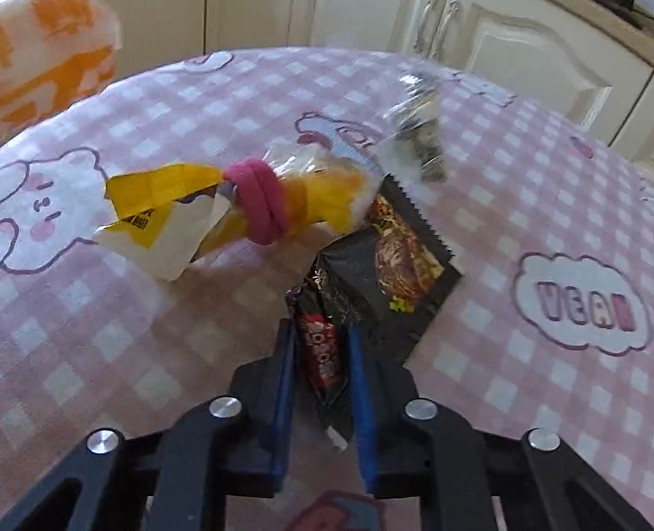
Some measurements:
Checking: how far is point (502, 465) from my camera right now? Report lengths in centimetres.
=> It's roughly 7 cm from the lens.
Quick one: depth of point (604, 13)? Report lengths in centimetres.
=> Maybe 44 cm.
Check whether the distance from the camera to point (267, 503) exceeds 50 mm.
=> Yes.
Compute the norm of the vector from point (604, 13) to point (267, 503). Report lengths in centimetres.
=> I'd say 74 cm.
